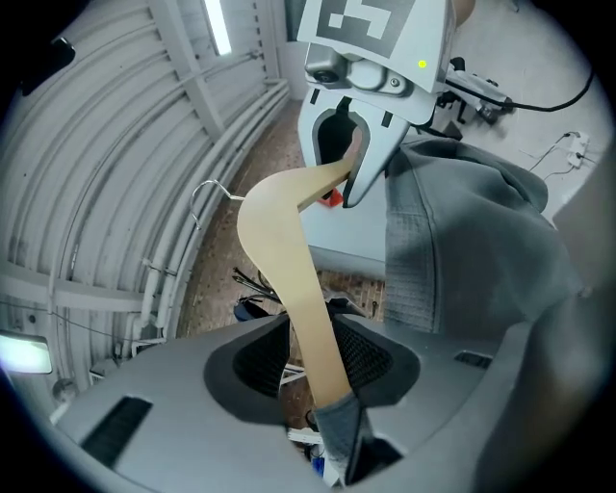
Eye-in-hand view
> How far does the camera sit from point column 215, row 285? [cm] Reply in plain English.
It's roughly 116.7 cm from the lens.
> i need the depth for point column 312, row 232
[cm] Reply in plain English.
Somewhere near 64.2 cm.
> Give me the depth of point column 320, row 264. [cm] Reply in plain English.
Looks like 101.2 cm.
